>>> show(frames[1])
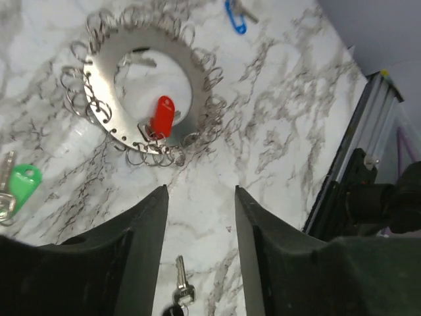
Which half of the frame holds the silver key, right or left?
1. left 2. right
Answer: 1
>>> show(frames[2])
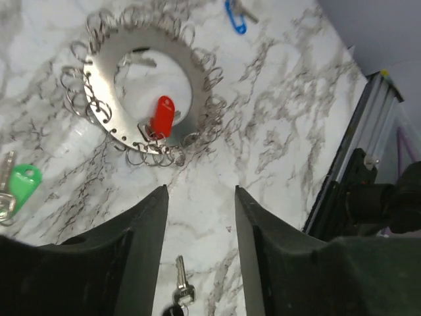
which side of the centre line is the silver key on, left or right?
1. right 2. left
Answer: 2
